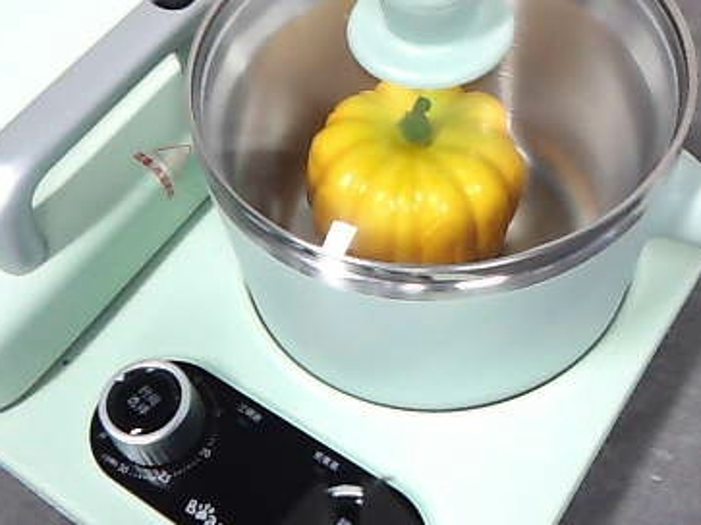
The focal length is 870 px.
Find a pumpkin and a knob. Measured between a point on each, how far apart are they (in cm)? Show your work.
Pumpkin: pixel (420, 168), depth ≈ 30.5 cm
Knob: pixel (149, 410), depth ≈ 29.9 cm
Gap across the image ≈ 12.6 cm
Depth gap = 30.5 - 29.9 = 0.6 cm
Distance = √(gap across the image² + depth gap²) = √(12.6² + 0.6²) = 12.6 cm
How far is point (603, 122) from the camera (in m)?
0.30
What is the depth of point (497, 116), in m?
0.32
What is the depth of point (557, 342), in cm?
28.7
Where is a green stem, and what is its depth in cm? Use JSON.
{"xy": [416, 126], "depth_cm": 30.9}
